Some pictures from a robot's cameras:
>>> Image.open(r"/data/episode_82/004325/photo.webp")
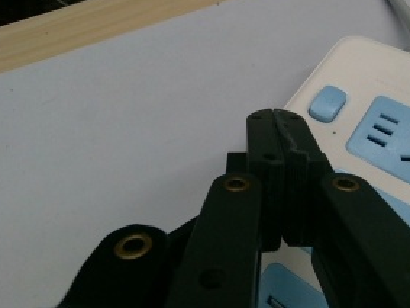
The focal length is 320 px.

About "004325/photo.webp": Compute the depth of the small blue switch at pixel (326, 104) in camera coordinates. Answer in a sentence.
I'd estimate 135 millimeters.

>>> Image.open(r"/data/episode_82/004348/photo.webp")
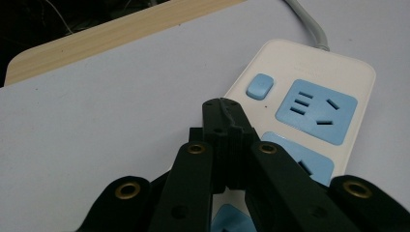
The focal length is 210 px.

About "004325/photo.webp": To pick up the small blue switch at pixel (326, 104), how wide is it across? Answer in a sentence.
I'd put it at 12 millimeters.

